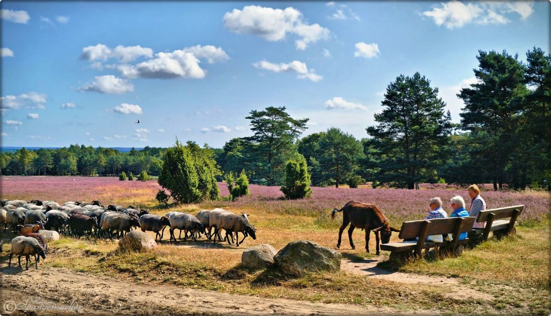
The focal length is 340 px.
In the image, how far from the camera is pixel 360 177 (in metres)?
59.3

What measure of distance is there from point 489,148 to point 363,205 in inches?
1298

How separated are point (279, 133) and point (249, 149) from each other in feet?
22.7

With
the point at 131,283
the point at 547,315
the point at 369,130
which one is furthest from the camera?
the point at 369,130

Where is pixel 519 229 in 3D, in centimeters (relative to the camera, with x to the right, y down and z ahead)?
(1096, 323, 1523)

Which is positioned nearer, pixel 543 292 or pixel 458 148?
pixel 543 292

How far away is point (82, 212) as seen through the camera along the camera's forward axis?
734 inches

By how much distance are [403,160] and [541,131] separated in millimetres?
15872

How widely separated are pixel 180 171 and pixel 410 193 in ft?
66.2

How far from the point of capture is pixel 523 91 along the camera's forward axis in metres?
35.0

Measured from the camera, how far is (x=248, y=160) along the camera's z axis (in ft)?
211

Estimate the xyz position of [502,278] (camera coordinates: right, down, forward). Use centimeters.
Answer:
(539, 287, 805)

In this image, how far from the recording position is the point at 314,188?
39.7 m

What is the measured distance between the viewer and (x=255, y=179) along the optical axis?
6425 centimetres

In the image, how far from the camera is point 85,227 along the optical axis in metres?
17.0

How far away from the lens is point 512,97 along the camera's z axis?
34.2 meters

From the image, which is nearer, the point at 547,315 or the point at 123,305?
the point at 547,315

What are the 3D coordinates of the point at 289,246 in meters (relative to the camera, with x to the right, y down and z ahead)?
(0.38, 2.47, 9.46)

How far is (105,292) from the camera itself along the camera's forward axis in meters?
9.23

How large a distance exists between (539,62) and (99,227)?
124ft

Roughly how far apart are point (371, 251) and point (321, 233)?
5237mm

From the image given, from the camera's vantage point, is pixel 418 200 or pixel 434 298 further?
pixel 418 200

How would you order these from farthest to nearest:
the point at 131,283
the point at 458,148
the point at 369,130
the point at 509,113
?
the point at 458,148
the point at 369,130
the point at 509,113
the point at 131,283
